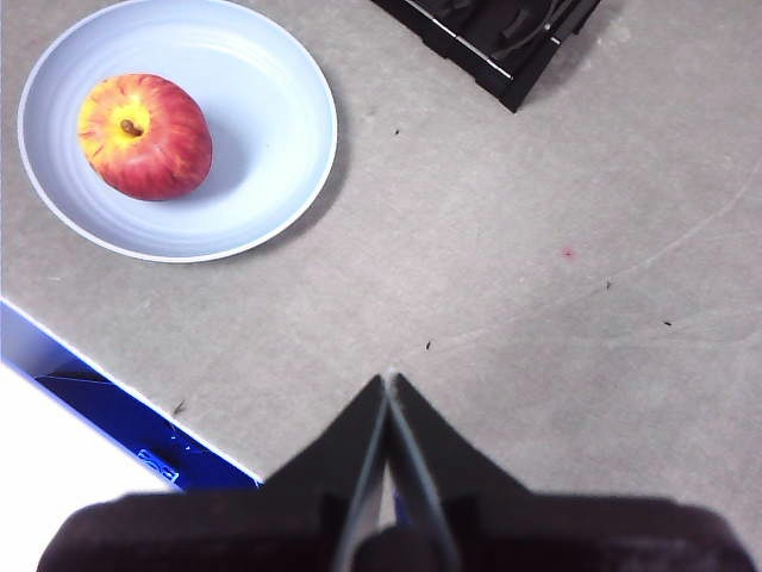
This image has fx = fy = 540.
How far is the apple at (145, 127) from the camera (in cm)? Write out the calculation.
Real span ~ 7.1 cm
Edges: (145, 74), (145, 200)
Span in the image = 200 - 74 = 126 px
Depth = focal length * real span / span in the image = 540 * 7.1 / 126 = 30.4 cm
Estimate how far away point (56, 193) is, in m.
0.332
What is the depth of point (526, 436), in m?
0.359
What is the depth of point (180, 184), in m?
0.321
